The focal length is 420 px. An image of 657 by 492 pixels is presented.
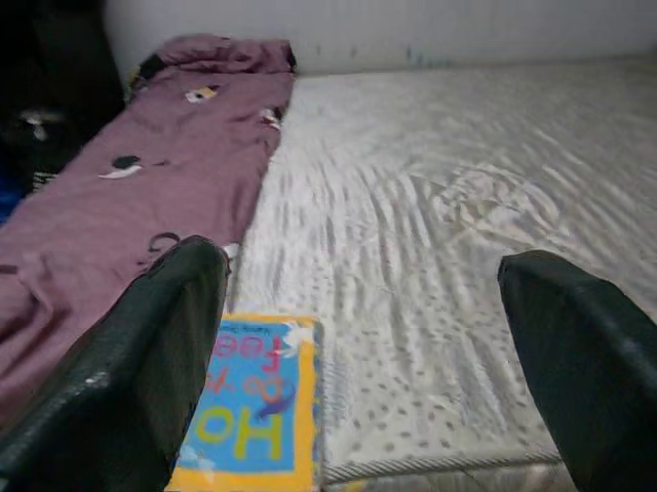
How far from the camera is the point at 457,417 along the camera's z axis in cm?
36.8

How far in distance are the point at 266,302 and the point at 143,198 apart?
13.12 inches

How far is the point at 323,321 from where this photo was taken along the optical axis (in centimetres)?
47.2

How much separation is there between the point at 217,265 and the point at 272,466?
293 mm

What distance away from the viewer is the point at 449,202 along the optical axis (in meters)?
0.677

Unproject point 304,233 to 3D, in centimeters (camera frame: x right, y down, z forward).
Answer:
(-4.0, -1.2, 62.1)

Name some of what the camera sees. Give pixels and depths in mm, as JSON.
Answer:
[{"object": "book", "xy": [246, 426], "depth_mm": 354}]

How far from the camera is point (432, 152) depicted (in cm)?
84.6

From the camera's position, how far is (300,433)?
353 millimetres

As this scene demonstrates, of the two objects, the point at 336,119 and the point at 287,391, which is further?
the point at 336,119

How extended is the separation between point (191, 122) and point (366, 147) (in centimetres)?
43.2

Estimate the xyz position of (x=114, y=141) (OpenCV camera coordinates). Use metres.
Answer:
(-0.482, -0.221, 0.925)

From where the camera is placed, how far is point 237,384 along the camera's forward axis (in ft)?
1.277

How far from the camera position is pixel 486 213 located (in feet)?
2.116

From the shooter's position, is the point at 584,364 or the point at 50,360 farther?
the point at 50,360

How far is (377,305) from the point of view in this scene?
48.8 centimetres

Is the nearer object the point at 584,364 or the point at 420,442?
the point at 584,364

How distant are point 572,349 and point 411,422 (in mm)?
327
